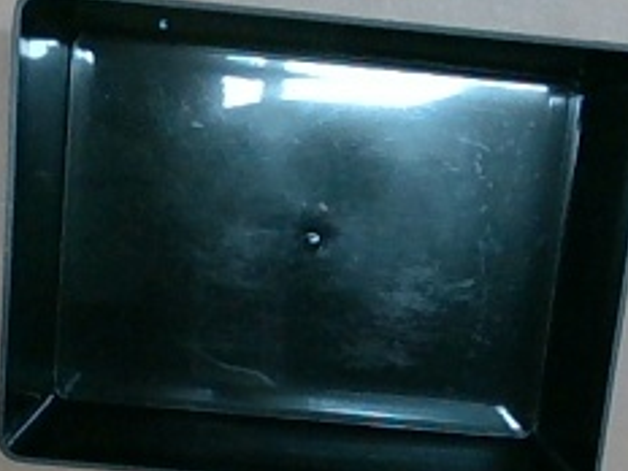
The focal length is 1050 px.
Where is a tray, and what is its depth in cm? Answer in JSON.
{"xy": [320, 250], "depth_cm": 63.8}
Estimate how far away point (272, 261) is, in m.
0.64
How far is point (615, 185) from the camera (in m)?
0.57
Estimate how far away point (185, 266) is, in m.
0.64
